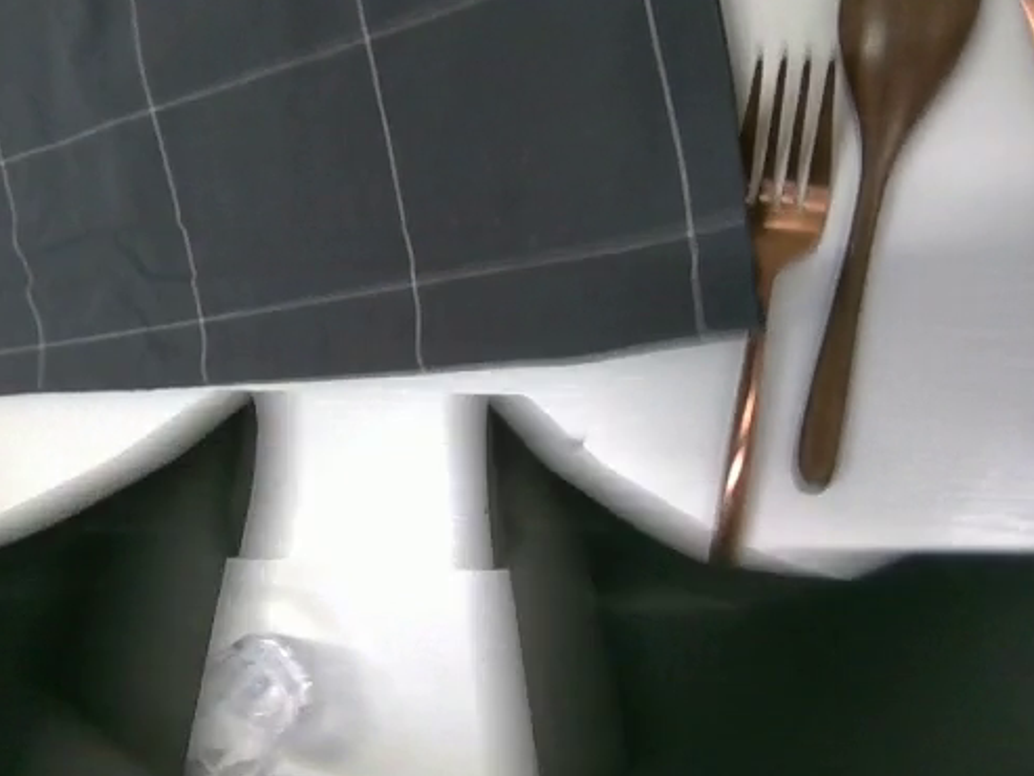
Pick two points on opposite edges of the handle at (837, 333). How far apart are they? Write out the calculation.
Real size ≈ 8.7 cm
Opposite edges: (812, 489), (860, 197)
Apparent size = √((860 - 812)² + (489 - 197)²) = 296 px
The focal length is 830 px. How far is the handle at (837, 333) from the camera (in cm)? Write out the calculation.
Depth = focal length · real size / apparent size = 830 · 8.7 / 296 = 24.4 cm
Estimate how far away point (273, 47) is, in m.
0.298
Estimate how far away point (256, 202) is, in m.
0.315
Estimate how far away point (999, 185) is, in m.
0.214
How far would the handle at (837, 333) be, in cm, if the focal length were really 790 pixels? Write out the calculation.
Depth = focal length · real size / apparent size = 790 · 8.7 / 296 = 23.2 cm
